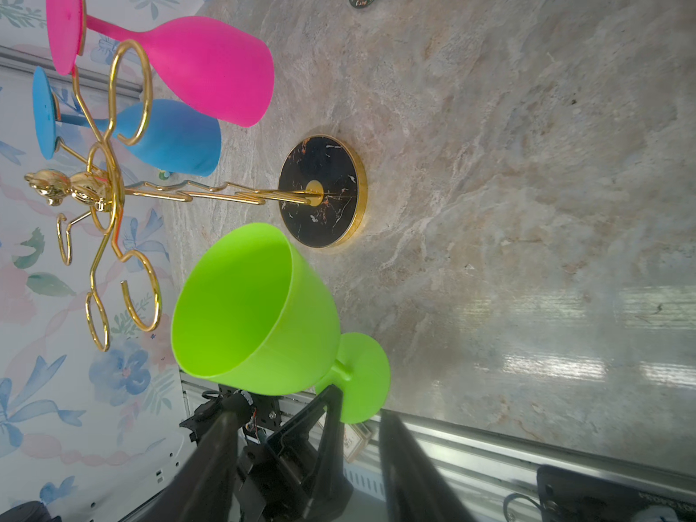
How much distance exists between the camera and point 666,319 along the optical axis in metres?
0.288

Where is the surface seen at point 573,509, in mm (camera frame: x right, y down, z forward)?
(228, 237, 339)

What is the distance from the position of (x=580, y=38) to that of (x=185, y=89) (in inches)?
14.07

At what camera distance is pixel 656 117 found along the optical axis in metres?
0.276

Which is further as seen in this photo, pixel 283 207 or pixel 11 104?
pixel 11 104

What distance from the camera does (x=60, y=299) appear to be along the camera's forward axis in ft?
1.941

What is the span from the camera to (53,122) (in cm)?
22.7

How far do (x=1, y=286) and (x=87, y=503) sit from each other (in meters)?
0.479

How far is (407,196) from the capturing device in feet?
1.283

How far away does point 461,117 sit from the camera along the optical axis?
34.8cm

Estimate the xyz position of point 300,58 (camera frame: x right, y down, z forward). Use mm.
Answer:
(-76, -290, 451)

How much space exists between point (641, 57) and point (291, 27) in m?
0.412

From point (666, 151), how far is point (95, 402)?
0.992 meters

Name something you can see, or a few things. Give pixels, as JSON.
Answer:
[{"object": "green wine glass", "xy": [255, 308]}]

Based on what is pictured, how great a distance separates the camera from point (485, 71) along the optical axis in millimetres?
331

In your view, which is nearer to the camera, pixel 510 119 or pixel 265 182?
pixel 510 119

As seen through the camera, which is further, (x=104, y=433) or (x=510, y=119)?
(x=104, y=433)

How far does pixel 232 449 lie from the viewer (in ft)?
0.282
